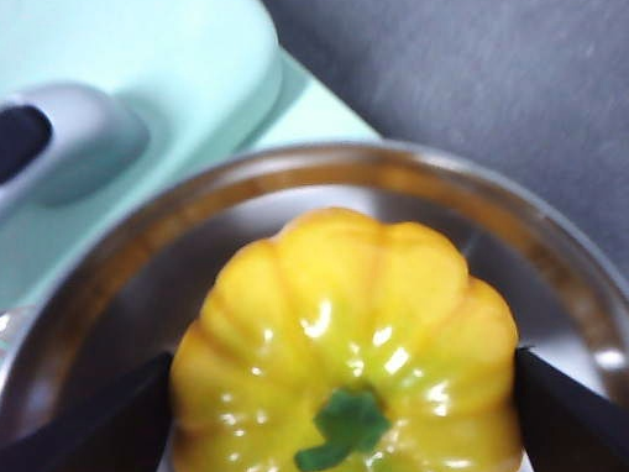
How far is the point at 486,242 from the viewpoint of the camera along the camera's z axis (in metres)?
0.134

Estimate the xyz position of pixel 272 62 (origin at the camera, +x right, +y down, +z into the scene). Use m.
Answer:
(-0.015, -0.061, 0.195)

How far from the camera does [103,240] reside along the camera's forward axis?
0.414 feet

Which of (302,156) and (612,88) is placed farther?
(612,88)

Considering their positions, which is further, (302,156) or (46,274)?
(46,274)

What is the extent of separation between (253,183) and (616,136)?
0.232 m

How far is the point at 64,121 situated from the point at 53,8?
0.063m

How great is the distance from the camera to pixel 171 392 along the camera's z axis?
0.368ft

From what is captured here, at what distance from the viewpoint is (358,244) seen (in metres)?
0.117

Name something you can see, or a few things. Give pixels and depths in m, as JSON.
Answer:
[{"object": "pumpkin", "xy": [352, 419], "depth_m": 0.107}]

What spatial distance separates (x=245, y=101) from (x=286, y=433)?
0.122m

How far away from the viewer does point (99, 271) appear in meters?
0.131

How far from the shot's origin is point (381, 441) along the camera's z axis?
10.8 centimetres

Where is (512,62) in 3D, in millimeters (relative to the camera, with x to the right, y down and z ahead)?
(103, -91, 287)

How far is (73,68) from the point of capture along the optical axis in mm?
183

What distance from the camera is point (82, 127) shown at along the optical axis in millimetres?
149

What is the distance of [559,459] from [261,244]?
7.2 centimetres

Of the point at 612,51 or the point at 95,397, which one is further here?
the point at 612,51
